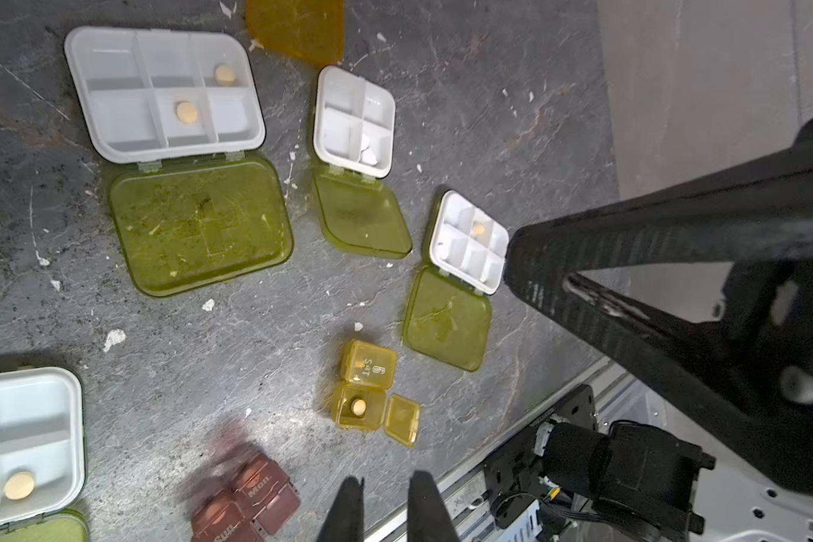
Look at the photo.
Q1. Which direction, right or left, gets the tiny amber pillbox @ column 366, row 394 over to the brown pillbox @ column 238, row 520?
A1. left

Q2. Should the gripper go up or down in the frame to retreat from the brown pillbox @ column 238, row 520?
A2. up

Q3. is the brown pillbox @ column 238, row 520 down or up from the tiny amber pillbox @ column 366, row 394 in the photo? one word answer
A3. down

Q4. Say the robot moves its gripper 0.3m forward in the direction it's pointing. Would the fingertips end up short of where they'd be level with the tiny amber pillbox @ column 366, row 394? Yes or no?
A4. no

